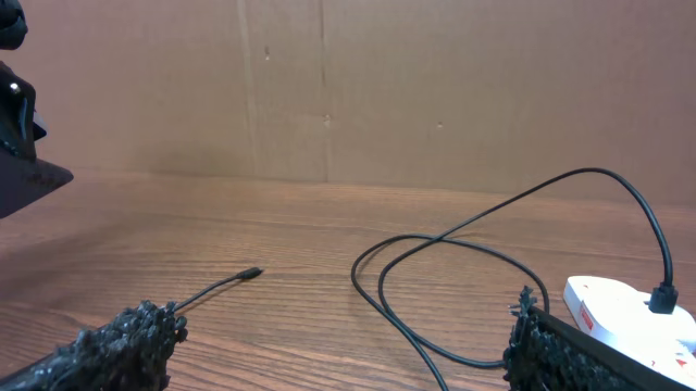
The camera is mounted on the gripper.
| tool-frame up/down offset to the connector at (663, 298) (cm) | down 10.7 |
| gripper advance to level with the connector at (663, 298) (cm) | 13.4 |
